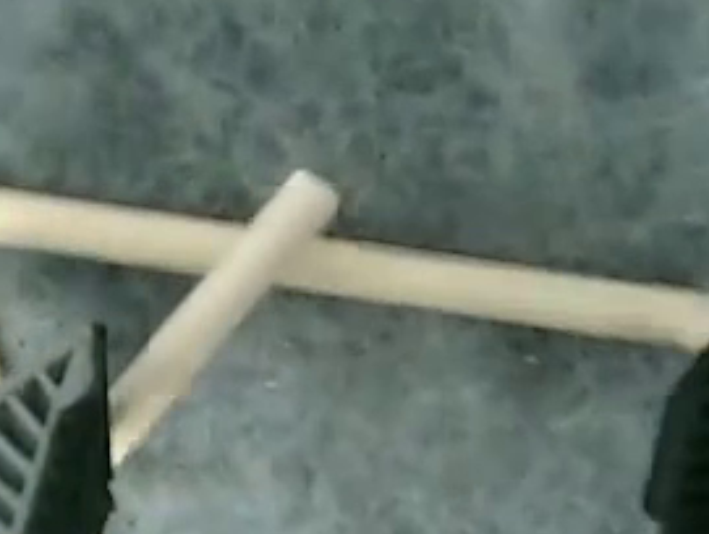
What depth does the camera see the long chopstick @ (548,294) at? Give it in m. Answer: 0.119
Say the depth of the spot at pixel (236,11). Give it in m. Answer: 0.112
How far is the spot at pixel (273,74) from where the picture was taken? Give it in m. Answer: 0.114
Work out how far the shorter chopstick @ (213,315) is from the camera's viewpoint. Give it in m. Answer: 0.120
